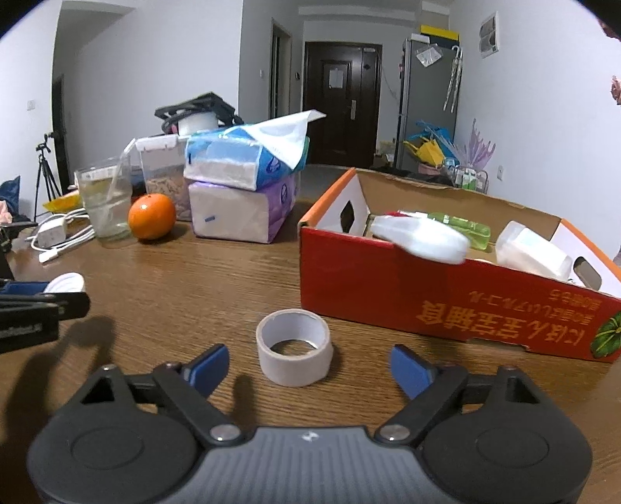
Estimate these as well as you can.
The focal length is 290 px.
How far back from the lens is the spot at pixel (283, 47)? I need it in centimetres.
Its depth is about 294.9 cm.
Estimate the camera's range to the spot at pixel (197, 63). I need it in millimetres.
Roughly 1940 mm.
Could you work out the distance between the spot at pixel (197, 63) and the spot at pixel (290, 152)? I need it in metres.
Approximately 2.676 m.
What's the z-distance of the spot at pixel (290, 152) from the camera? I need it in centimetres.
Somewhere near 30.5 cm.
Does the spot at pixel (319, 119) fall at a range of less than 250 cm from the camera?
no
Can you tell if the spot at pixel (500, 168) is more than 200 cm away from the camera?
no
